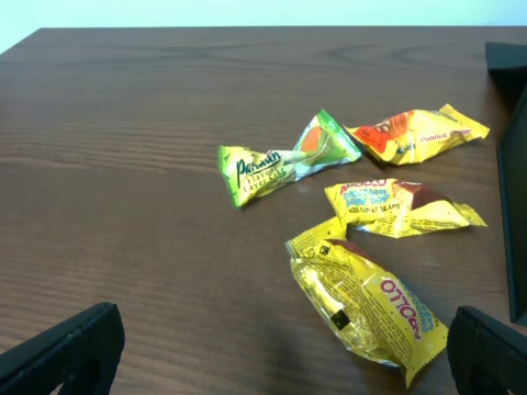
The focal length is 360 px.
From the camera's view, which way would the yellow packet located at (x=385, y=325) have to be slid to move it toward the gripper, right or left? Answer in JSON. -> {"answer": "left"}
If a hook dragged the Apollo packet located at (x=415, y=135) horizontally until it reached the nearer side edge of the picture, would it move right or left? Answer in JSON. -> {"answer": "right"}
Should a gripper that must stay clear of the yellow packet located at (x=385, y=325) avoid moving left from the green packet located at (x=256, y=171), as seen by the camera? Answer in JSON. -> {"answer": "no"}
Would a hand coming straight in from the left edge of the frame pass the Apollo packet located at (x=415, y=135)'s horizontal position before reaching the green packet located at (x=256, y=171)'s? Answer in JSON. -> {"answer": "no"}
